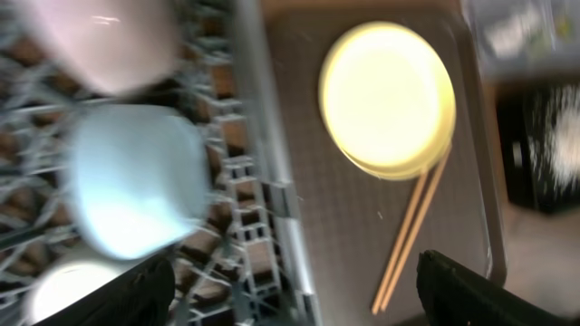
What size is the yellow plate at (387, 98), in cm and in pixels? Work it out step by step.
Physical size: about 20.2 cm
Opposite edges: (351, 29), (422, 170)
Size in pixels = sqrt((422 - 351)^2 + (170 - 29)^2) = 158 px
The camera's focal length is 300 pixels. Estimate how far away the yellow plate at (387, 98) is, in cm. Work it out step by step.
Distance from the camera = focal length * physical size / size in pixels = 300 * 20.2 / 158 = 38.4 cm
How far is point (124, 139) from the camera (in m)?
0.18
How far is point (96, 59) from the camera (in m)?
0.19
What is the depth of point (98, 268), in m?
0.19
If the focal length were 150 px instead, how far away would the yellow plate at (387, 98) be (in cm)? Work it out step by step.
Distance from the camera = focal length * physical size / size in pixels = 150 * 20.2 / 158 = 19.2 cm
